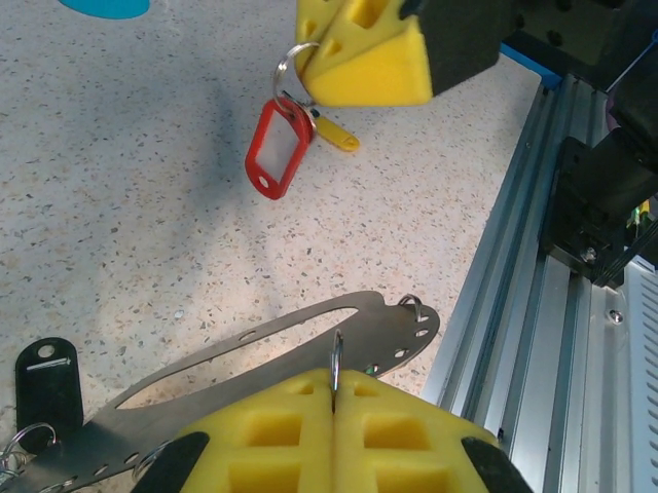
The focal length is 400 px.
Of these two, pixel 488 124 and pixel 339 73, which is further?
pixel 488 124

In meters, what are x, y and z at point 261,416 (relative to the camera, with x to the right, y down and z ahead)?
(-0.012, 0.030, 0.071)

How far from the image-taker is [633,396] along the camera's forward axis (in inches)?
10.17

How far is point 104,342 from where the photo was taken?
18.4cm

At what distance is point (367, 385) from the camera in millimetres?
81

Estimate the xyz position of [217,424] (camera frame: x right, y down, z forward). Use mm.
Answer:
(-19, 30, 67)

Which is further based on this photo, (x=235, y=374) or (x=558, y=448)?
(x=558, y=448)

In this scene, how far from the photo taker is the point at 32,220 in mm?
207

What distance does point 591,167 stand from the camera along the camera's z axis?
0.344m

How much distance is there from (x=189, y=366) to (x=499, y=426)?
0.169 m

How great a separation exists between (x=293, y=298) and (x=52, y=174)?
0.156 metres

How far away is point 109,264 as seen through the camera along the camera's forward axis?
20.6 centimetres

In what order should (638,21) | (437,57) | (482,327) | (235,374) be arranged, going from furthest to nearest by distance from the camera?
1. (638,21)
2. (482,327)
3. (235,374)
4. (437,57)

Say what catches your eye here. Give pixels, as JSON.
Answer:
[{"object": "keys", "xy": [280, 154]}]

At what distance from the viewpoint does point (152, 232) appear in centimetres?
22.5

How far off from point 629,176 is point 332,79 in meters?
0.313

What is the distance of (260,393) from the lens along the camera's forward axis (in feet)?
0.255

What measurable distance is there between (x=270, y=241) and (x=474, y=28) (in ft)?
0.533
